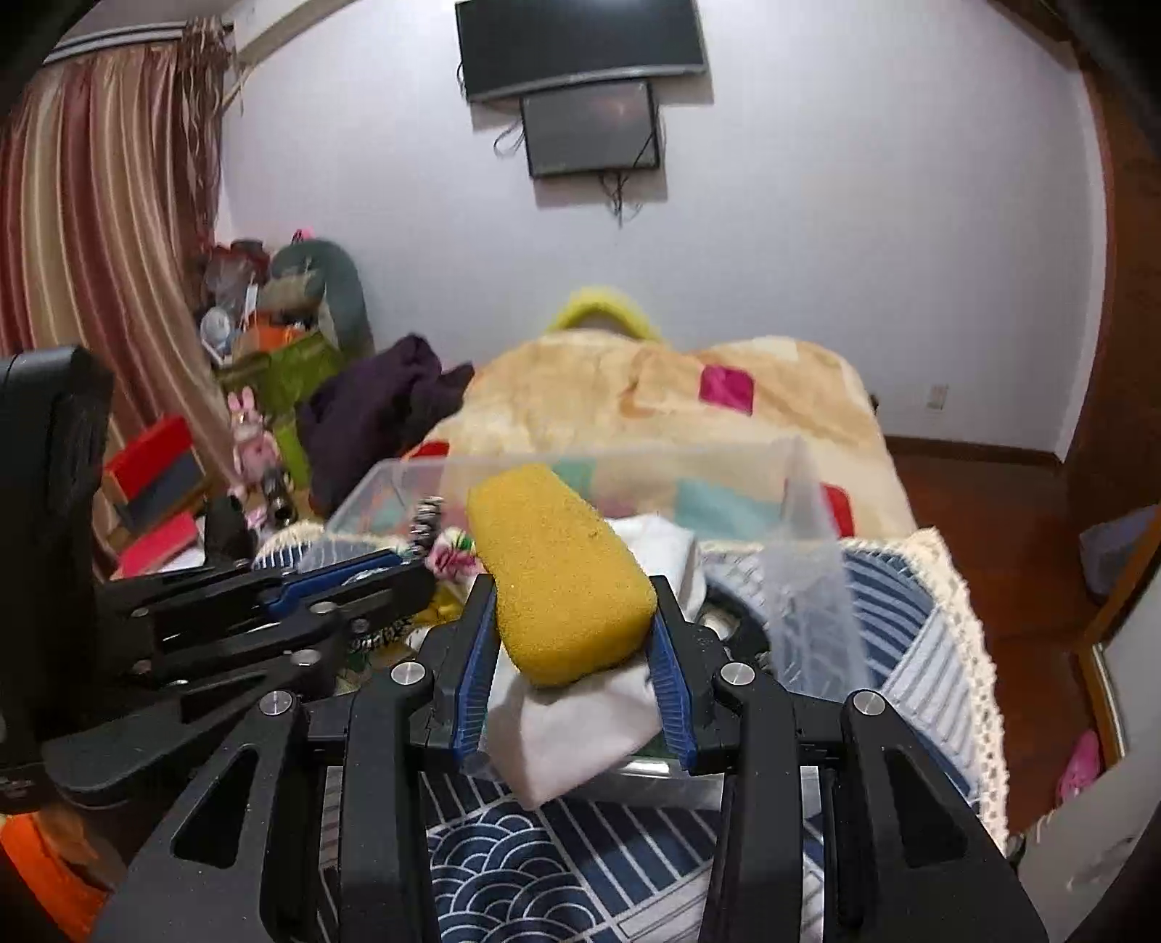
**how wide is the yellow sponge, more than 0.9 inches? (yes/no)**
yes

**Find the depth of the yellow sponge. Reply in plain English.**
The yellow sponge sits about 4.2 inches away.

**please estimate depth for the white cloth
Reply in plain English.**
4.0 inches.

